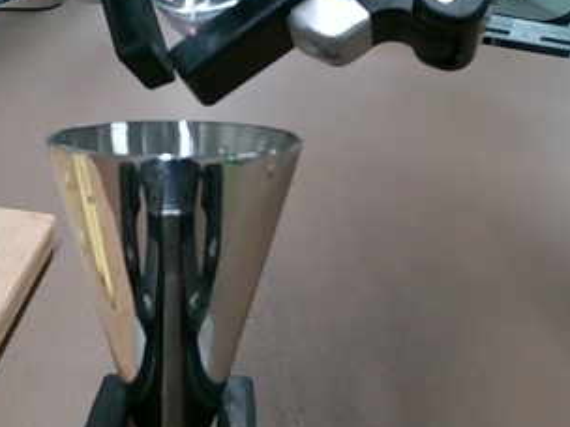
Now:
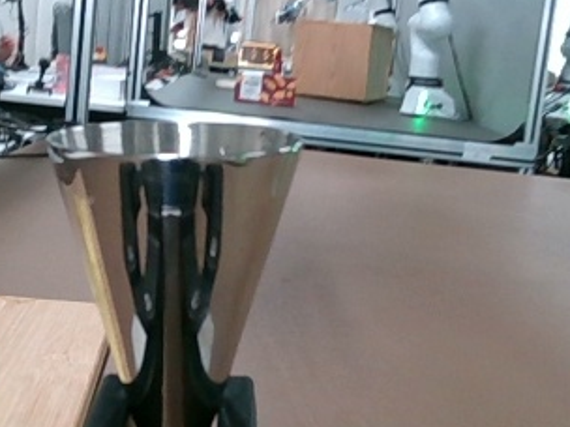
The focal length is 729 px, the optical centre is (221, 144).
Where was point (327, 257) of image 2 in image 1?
[343, 154]
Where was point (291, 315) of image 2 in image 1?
[288, 234]
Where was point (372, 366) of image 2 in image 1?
[383, 315]
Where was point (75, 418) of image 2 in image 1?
out of view
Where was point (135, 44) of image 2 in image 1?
out of view
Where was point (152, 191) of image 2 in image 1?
moved
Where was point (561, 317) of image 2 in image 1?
out of view
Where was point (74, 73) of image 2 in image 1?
out of view
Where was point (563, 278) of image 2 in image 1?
out of view
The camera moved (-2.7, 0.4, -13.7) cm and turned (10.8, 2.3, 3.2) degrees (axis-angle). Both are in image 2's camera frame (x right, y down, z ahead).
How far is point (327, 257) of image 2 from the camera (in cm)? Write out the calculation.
Same point in image 1: (343, 154)
Lens distortion: small
With the camera's turn undone = (343, 154) rotated by (-10.8, -2.3, -3.2) degrees = (319, 287)
Disparity in y = 287 - 257 = 30 px
Pixels from centre = 287 - 144 = 143 px
Depth = (focal length * move down - pixels from centre * move ahead) / disparity = (729 * 0.4 - 143 * (-13.7)) / 30 = (291.6 - (-1959.1)) / 30 = 2250.7 / 30 = 75.0 cm
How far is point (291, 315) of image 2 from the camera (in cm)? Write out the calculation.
Same point in image 1: (288, 234)
Lens distortion: small
With the camera's turn undone = (288, 234) rotated by (-10.8, -2.3, -3.2) degrees = (270, 375)
Disparity in y = 375 - 315 = 60 px
Pixels from centre = 375 - 144 = 231 px
Depth = (focal length * move down - pixels from centre * move ahead) / disparity = (729 * 0.4 - 231 * (-13.7)) / 60 = (291.6 - (-3164.7)) / 60 = 3456.3 / 60 = 57.6 cm
